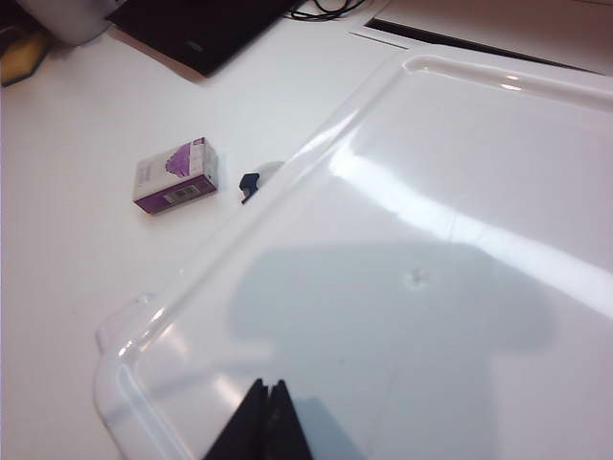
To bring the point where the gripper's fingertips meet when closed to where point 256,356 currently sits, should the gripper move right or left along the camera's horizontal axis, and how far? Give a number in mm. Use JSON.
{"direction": "left", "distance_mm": 28}

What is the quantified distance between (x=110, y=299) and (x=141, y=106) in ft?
0.922

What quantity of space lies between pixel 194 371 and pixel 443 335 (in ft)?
0.532

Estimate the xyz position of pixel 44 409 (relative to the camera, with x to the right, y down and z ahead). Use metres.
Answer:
(-0.203, 0.137, 0.331)

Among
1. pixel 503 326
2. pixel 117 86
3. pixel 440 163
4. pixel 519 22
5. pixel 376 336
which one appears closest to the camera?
pixel 503 326

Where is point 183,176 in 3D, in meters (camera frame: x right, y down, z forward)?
(-0.115, -0.046, 0.391)

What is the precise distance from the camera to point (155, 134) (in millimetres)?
502

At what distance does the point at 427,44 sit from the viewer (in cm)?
42.5

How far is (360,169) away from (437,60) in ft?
0.415

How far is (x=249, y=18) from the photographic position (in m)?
0.541

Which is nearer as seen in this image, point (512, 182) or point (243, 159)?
point (512, 182)

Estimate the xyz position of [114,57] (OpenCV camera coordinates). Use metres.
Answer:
(-0.302, -0.262, 0.669)

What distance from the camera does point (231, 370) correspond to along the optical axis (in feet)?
0.934

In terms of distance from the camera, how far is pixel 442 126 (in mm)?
355

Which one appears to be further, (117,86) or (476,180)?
(117,86)

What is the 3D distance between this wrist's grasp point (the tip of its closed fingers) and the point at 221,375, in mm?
204

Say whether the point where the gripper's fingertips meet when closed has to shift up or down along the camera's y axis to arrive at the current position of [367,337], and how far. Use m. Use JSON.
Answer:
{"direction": "down", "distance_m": 0.030}

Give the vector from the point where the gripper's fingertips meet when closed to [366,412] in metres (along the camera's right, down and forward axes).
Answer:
(0.039, 0.065, 0.147)

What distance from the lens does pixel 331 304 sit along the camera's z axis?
0.289 metres

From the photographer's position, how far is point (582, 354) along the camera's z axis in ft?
0.738

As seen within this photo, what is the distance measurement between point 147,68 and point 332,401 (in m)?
0.536

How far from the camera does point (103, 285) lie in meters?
0.387

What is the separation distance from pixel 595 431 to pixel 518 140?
0.207 m

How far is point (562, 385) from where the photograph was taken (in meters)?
0.220

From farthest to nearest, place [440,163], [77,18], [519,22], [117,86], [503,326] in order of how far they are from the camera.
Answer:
[77,18] > [117,86] > [519,22] > [440,163] > [503,326]

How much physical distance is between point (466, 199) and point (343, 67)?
21.8cm
